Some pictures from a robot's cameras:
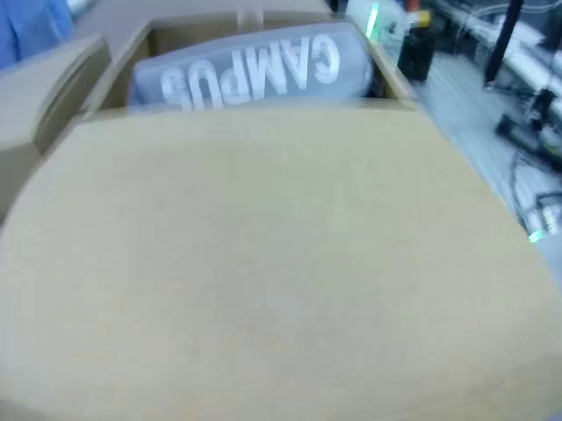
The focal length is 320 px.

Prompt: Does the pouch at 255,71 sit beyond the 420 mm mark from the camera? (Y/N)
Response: N

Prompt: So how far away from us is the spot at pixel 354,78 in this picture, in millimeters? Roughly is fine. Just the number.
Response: 242

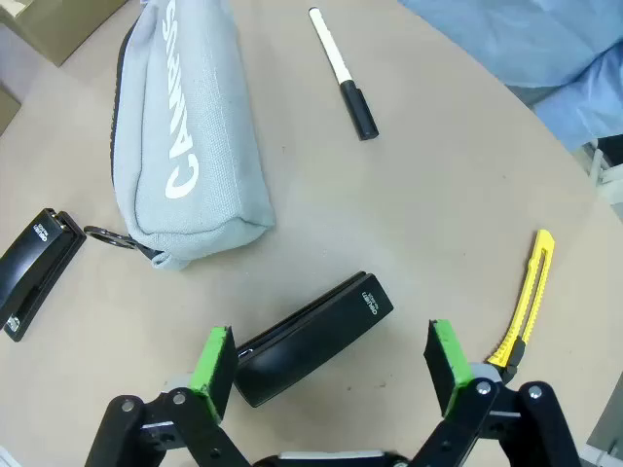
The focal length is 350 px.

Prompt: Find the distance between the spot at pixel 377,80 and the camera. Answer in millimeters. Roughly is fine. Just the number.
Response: 279

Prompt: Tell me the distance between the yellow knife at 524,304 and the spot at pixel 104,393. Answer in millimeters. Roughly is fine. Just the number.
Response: 353

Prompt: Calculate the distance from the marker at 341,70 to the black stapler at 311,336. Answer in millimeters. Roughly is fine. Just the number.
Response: 210

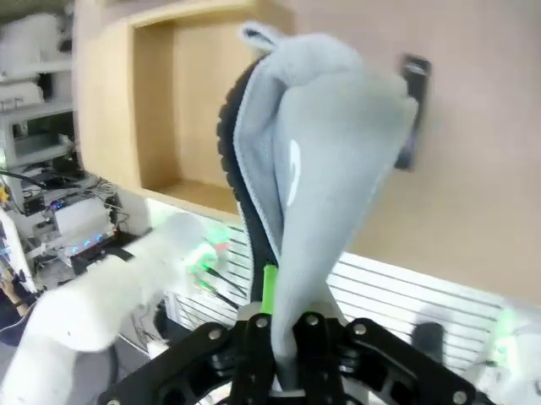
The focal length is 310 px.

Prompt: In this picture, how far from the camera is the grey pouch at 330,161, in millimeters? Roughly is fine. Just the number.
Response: 77

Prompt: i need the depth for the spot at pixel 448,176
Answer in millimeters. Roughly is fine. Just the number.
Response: 298

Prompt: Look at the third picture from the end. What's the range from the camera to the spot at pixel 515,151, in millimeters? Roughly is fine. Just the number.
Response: 531

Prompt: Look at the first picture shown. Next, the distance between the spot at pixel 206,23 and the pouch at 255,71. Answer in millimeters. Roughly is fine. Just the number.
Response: 126

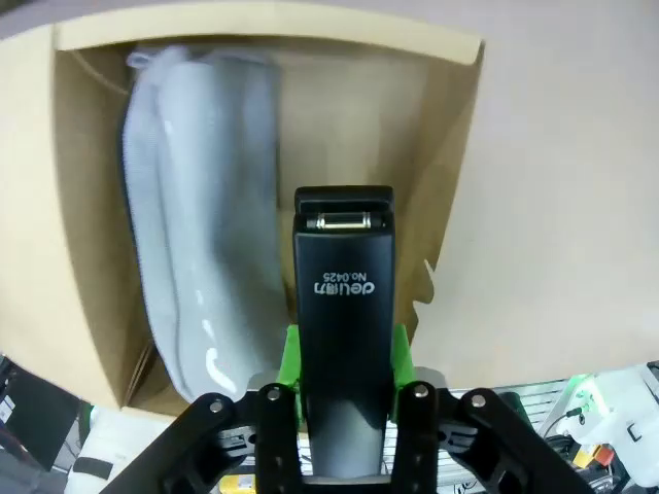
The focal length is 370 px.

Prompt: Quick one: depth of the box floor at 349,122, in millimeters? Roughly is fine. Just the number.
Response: 219

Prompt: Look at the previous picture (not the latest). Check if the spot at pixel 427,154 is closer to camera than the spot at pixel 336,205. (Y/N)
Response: N

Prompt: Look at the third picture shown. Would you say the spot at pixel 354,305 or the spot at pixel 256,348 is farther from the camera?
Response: spot at pixel 354,305

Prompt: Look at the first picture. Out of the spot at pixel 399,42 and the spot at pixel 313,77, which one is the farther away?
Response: spot at pixel 399,42

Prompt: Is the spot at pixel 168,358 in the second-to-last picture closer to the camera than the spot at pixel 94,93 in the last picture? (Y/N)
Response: Y

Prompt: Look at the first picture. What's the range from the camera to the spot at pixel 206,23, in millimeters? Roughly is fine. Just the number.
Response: 298

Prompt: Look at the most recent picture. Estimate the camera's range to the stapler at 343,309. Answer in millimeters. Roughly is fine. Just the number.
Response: 102

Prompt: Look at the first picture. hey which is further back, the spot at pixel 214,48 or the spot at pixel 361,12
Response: spot at pixel 361,12

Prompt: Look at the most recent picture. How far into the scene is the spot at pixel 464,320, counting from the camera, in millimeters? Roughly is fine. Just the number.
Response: 294

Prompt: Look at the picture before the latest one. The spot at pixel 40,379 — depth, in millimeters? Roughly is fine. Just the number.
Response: 317

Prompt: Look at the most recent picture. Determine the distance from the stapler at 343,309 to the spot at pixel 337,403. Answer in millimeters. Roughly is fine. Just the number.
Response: 35

